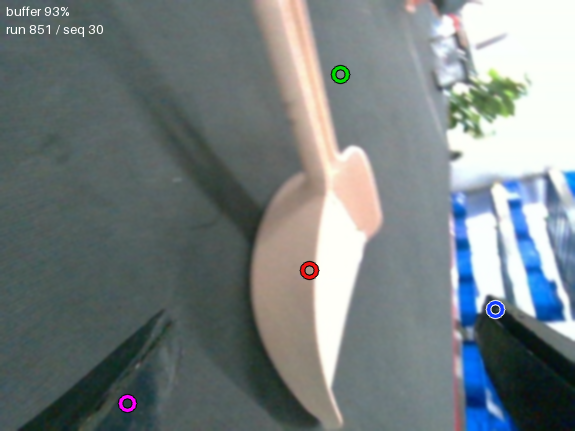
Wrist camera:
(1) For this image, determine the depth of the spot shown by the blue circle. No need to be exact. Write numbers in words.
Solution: ninety-five millimetres
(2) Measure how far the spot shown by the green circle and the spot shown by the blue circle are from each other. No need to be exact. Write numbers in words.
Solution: four hundred seventy-two millimetres
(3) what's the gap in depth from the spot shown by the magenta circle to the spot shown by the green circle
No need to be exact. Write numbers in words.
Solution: four hundred thirty millimetres
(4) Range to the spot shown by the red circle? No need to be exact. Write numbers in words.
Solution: two hundred nineteen millimetres
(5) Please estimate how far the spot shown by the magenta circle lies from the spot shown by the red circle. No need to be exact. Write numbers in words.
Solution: one hundred fifty-one millimetres
